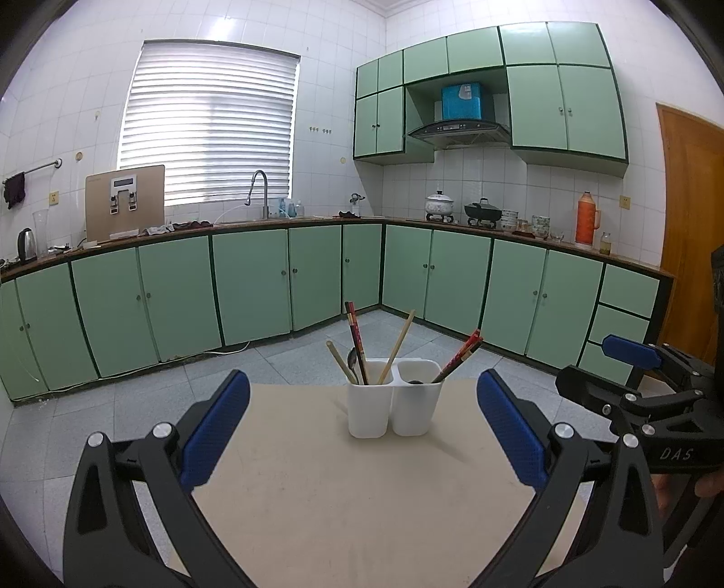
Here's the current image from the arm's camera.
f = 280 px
The distance between the lens and the point at (169, 171) is 1429mm.
Between the point at (169, 171) and the point at (496, 382), the distance is 2130mm.
From the lens, the point at (496, 382) is about 92mm away.
The straight-line distance between the point at (391, 463) and the point at (134, 208) is 1713mm.
Relative to the camera, the point at (391, 463) sits at a depth of 369mm.
From where the picture was taken, the point at (514, 495) is about 284mm away.
Measured from the camera, the point at (376, 410) is 400mm away.
